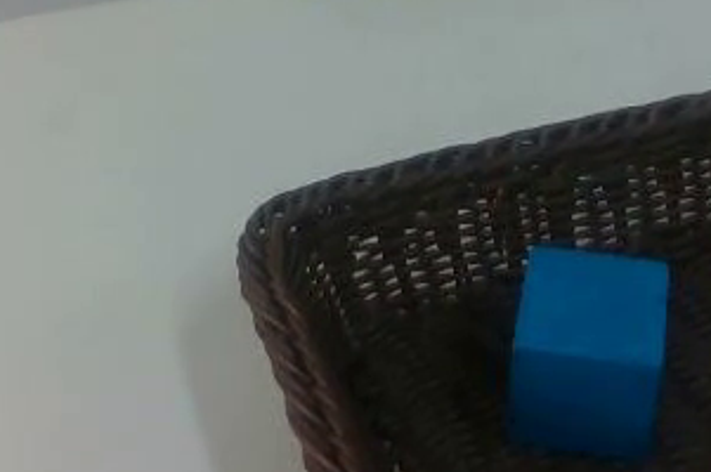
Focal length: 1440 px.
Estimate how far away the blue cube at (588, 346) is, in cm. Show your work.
Actual size ~ 6.9 cm
Opposite edges: (576, 450), (600, 254)
Apparent size = sqrt((600 - 576)**2 + (450 - 254)**2) = 197 px
Depth = focal length * actual size / apparent size = 1440 * 6.9 / 197 = 50.4 cm
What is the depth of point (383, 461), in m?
0.505
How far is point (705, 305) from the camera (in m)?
0.560
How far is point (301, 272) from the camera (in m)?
0.518
